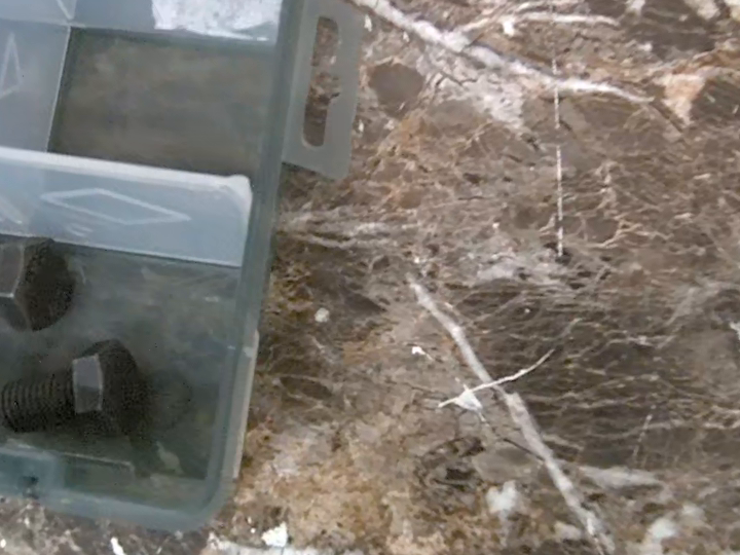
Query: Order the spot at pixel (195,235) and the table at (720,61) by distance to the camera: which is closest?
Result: That would be the spot at pixel (195,235).
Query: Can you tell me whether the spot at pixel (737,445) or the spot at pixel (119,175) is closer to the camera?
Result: The spot at pixel (119,175), it seems.
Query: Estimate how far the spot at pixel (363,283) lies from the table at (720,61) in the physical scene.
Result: Around 0.125 m.
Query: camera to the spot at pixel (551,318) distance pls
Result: The depth is 0.199 m.
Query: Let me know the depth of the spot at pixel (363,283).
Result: About 0.200 m.
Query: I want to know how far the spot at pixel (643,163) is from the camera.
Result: Approximately 0.213 m.
